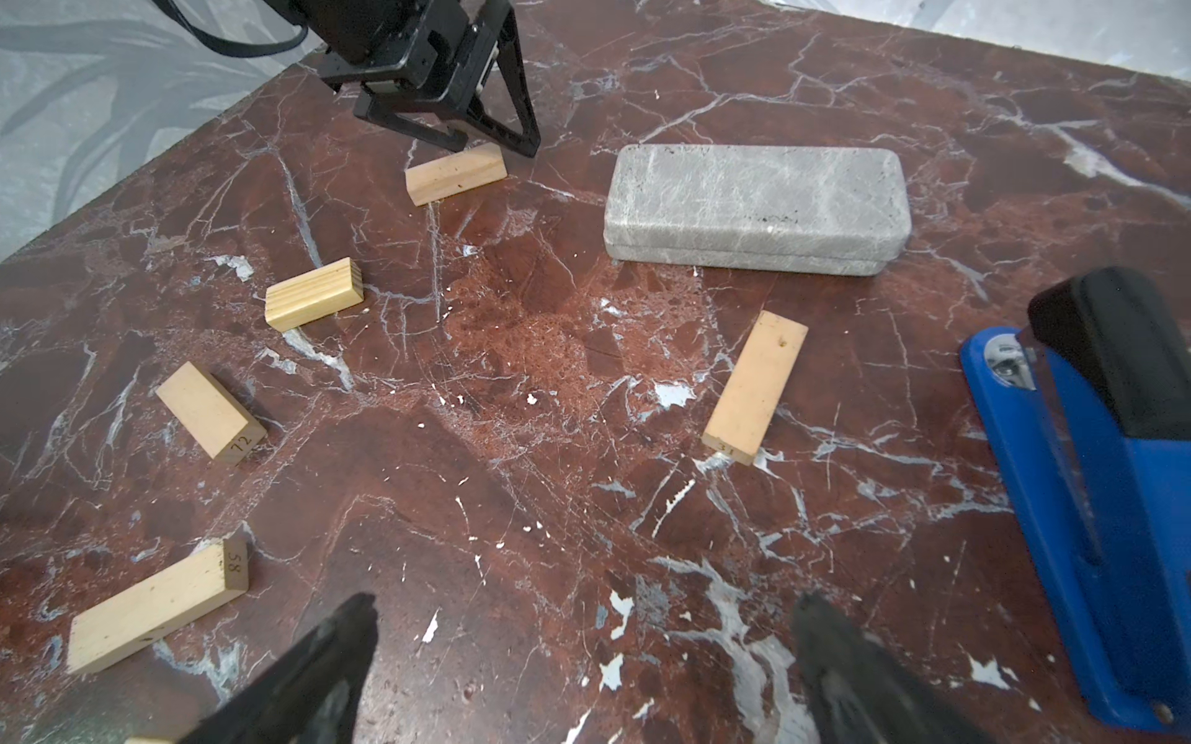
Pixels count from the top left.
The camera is 21 cm above the table.
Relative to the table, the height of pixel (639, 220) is 3 cm.
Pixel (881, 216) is 3 cm above the table.
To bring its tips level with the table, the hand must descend 10 cm.
